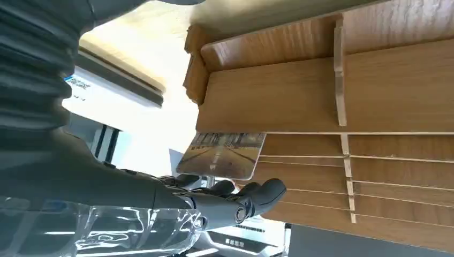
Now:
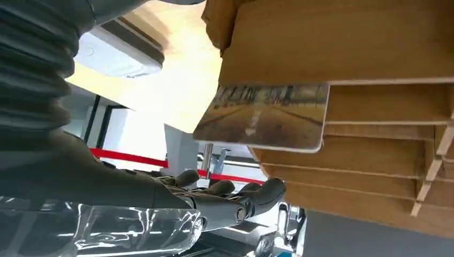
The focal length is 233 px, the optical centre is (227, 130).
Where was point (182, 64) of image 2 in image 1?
[178, 102]
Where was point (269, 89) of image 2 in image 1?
[228, 135]
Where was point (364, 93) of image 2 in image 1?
[295, 135]
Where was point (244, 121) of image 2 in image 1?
[210, 159]
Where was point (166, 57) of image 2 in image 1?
[165, 99]
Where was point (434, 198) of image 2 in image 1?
[363, 209]
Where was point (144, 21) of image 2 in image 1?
[145, 75]
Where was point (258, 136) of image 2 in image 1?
[216, 170]
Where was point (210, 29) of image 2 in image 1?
[189, 92]
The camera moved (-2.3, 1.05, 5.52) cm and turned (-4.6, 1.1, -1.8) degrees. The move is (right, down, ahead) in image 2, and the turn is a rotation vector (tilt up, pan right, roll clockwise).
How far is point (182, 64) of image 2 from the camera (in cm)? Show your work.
Same point in image 1: (178, 102)
Lens distortion: small
Without the rotation = (178, 102) rotated by (4.6, -1.1, 1.8) degrees = (174, 81)
Parallax in y = 81 - 64 = 17 px
Pixels from centre = 81 - 130 = -49 px
Depth = (focal length · move down - pixels from centre · move ahead) / parallax = (233 · 1.05 - (-49) · 5.52) / 17 = (244.65 - (-270.48)) / 17 = 515.13 / 17 = 30.3 cm
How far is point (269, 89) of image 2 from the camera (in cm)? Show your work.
Same point in image 1: (228, 135)
Lens distortion: small
Without the rotation = (228, 135) rotated by (4.6, -1.1, 1.8) degrees = (224, 116)
Parallax in x = 224 - 269 = -45 px
Pixels from centre = 224 - 227 = -3 px
Depth = (focal length · move right - pixels from centre · move ahead) / parallax = (233 · (-2.3) - (-3) · 5.52) / (-45) = (-535.9 - (-16.56)) / (-45) = -519.34 / (-45) = 11.5 cm
